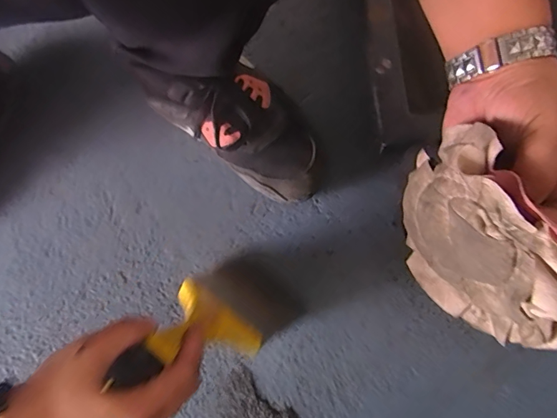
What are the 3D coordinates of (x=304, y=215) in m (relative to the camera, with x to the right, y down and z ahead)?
(0.030, 0.008, 0.506)

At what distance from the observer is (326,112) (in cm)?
54.7

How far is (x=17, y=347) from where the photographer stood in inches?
19.21

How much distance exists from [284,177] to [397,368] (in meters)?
0.236

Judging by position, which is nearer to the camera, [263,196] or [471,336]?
[471,336]

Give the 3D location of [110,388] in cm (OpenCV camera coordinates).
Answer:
(-11.2, 12.0, 29.1)

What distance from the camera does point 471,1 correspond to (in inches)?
10.23

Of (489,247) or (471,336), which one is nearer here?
(489,247)

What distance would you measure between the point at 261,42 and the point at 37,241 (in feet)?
1.240

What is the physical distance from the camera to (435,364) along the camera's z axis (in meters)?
0.449

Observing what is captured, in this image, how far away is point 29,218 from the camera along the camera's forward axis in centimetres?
52.8

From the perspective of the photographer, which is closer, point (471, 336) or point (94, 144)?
point (471, 336)

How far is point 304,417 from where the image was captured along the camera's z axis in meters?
0.443

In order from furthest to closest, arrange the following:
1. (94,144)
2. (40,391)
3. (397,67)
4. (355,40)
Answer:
(94,144) → (355,40) → (397,67) → (40,391)

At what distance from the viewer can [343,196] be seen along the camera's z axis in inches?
19.91

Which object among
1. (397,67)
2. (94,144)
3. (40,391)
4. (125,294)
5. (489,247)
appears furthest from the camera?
(94,144)

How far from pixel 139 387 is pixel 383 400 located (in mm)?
260

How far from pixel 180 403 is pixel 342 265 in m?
0.237

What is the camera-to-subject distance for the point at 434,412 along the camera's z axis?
436mm

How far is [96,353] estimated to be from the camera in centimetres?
29.7

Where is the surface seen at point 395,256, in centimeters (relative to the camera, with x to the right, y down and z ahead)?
(13.2, 5.4, 48.0)

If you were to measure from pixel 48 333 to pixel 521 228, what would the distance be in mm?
487

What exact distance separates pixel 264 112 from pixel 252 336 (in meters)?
0.232
